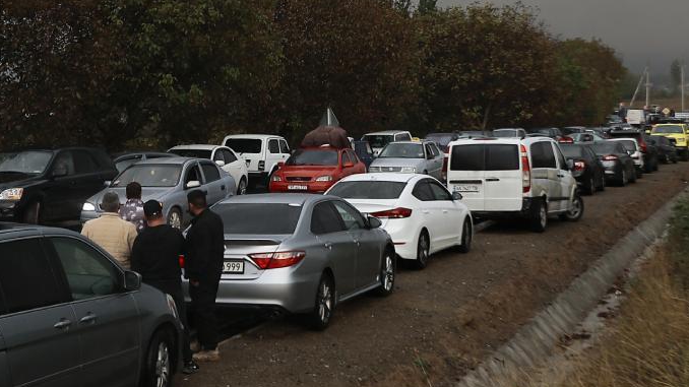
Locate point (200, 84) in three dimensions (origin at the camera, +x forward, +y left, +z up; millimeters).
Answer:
(31364, 4712, 3559)

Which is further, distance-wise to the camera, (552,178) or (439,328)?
(552,178)

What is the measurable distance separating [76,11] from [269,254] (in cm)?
1814

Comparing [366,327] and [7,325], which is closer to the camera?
[7,325]

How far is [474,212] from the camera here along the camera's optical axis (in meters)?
20.7

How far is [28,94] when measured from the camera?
25.8 metres

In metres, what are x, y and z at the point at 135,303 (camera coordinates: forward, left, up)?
(7.62, 1.65, -0.86)

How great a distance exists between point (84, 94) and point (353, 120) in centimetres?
2133

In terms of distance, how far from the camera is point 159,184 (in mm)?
18695

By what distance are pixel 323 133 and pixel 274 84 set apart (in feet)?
23.1

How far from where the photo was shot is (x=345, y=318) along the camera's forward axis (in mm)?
11800

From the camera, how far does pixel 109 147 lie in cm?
3219

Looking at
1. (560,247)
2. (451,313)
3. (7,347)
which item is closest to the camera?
(7,347)

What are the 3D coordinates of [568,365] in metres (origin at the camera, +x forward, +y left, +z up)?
(9.07, -2.03, -1.55)

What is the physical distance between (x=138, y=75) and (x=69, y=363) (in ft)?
77.7

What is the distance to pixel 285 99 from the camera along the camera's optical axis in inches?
1664

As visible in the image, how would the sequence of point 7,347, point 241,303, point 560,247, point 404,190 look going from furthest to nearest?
point 560,247 → point 404,190 → point 241,303 → point 7,347

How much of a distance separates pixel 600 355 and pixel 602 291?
26.3 feet

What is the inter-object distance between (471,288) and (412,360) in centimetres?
438

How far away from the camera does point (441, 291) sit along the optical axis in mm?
13798

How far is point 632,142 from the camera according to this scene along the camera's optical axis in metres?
38.4

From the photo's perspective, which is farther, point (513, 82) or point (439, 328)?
point (513, 82)

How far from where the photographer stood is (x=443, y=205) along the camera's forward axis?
16627mm
